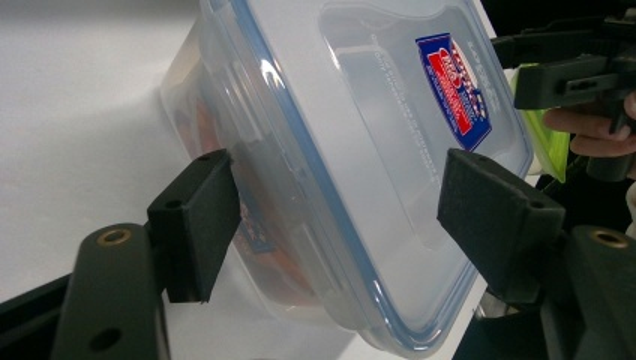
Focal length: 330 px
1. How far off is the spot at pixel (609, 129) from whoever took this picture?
It's roughly 209 mm from the lens.
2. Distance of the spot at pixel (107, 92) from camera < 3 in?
no
